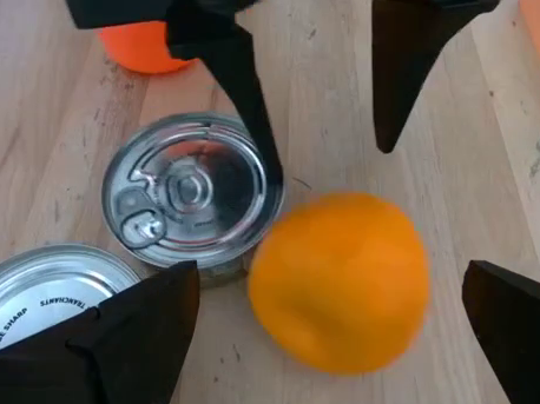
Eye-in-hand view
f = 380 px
Prompt: How far is it from the fingertips to the orange near (340,284)?
Response: 2.7 centimetres

